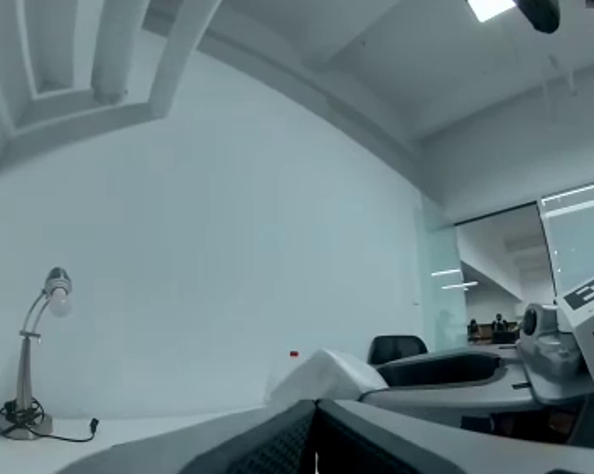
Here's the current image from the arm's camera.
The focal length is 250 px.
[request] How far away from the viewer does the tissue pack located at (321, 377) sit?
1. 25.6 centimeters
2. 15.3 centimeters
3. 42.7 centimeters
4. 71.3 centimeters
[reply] 2
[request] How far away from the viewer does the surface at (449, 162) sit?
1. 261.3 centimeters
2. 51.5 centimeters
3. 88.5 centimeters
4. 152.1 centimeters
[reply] 1
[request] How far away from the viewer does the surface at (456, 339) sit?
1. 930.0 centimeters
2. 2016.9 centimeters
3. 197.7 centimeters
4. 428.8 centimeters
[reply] 3
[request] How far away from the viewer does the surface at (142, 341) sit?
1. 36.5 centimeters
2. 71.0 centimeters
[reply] 2
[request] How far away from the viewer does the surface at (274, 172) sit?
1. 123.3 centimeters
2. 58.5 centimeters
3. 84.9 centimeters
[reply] 1
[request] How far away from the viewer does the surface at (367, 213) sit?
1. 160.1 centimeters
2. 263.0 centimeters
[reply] 1
